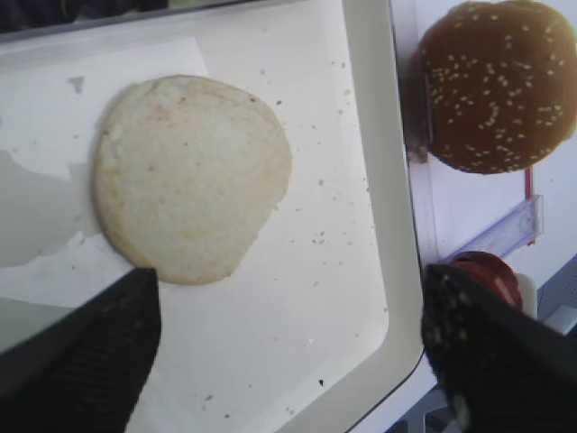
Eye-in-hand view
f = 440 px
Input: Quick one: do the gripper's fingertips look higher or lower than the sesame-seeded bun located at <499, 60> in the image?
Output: Lower.
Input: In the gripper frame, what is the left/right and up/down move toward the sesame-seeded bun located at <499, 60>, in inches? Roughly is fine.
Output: Right: 4 inches, up: 2 inches.
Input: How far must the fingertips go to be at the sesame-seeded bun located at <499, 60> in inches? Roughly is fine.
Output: Approximately 6 inches.
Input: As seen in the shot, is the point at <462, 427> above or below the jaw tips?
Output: Below.
